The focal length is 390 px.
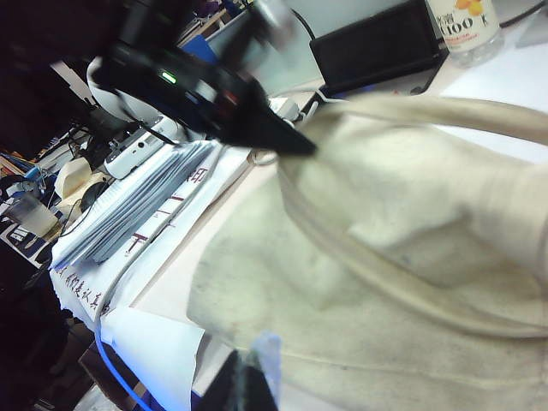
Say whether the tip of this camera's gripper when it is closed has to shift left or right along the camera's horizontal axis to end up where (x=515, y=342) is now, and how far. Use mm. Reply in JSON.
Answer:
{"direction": "right", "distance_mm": 149}

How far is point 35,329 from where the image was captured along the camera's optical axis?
5.449 feet

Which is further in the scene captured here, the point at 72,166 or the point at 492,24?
the point at 72,166

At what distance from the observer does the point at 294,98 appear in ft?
2.715

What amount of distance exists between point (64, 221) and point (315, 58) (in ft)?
2.929

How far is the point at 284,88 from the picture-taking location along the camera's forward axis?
3.019 feet

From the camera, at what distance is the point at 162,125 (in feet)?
2.740

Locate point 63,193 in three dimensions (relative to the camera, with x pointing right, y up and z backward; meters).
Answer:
(-0.647, 0.034, -1.178)

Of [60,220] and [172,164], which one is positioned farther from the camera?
[60,220]

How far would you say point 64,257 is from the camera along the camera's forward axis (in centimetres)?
69.6

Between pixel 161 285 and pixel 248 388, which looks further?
pixel 161 285

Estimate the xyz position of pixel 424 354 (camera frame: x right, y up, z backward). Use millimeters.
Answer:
(95, -97, -255)

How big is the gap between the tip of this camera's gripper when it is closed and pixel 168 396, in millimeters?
349

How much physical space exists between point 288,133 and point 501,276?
185 millimetres

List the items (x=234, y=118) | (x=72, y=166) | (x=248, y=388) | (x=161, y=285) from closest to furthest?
(x=248, y=388) < (x=234, y=118) < (x=161, y=285) < (x=72, y=166)

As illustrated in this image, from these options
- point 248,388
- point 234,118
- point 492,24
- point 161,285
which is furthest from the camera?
point 161,285

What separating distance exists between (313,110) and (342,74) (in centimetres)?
8.7

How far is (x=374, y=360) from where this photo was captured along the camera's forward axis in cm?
26.9

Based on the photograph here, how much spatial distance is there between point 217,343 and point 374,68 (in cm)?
51.8

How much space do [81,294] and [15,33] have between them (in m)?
0.506

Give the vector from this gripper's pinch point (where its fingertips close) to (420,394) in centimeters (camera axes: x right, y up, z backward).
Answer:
(9.7, -8.1, -14.8)

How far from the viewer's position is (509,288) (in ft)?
0.806

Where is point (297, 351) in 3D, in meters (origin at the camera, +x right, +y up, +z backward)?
(0.014, -0.111, -0.295)

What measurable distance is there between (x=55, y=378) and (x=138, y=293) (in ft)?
4.953

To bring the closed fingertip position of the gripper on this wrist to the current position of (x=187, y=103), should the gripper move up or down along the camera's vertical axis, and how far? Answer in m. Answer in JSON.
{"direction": "up", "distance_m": 0.117}

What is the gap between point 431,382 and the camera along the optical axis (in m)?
0.245

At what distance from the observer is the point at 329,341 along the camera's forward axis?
0.954 ft
